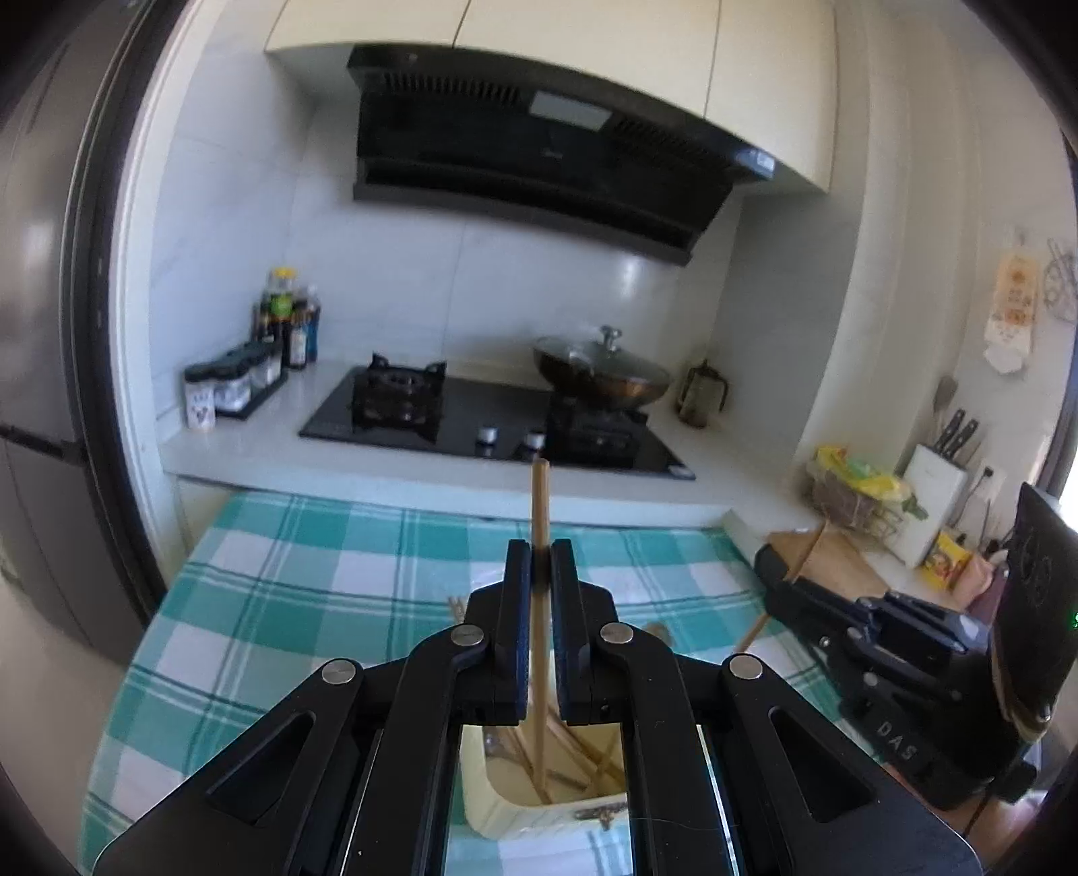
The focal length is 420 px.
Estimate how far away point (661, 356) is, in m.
1.18
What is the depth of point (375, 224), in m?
0.90
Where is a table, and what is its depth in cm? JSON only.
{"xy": [283, 573], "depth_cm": 42.5}
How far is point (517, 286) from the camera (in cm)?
103.3
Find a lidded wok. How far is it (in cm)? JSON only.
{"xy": [604, 371], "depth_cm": 75.2}
